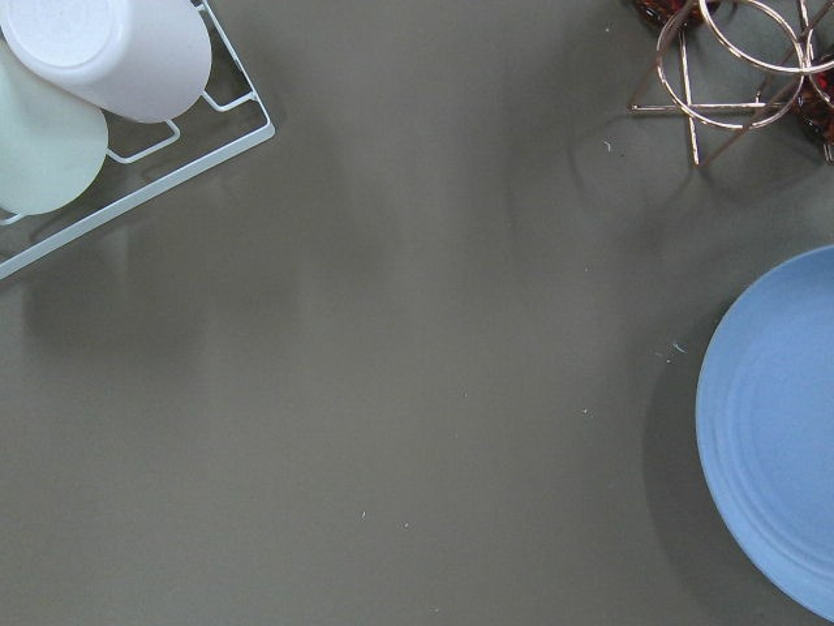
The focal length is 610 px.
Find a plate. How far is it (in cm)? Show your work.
Pixel: (765, 384)
Edge pixels: (764, 275), (764, 573)
Apparent size = 573 - 275 = 298 px
Actual size: about 17.1 cm
Depth = focal length * actual size / apparent size = 610 * 17.1 / 298 = 35.0 cm
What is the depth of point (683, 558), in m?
0.36
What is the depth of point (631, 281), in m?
0.39
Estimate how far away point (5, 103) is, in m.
0.27
